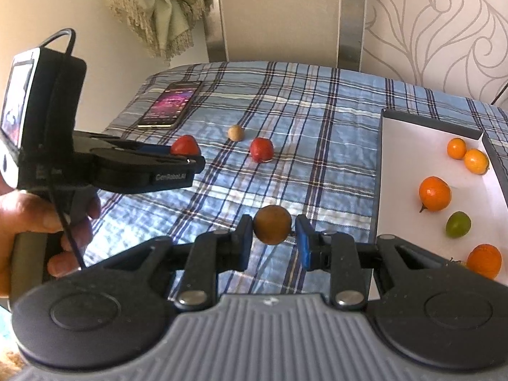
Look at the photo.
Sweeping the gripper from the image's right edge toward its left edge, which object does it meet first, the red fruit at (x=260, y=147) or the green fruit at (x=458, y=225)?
The green fruit.
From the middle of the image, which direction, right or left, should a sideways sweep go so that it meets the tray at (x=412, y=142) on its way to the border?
Right.
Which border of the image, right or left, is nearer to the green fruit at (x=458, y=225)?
Right.
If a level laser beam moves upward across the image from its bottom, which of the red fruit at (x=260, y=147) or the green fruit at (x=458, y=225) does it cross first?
The green fruit.
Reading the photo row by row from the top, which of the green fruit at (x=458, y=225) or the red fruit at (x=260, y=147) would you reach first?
The red fruit.
